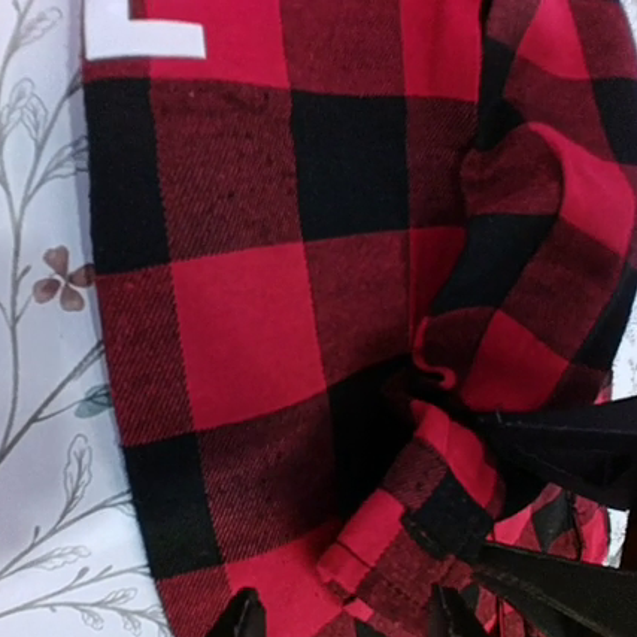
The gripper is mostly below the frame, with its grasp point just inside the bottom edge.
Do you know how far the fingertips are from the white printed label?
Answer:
Around 12.1cm to the white printed label.
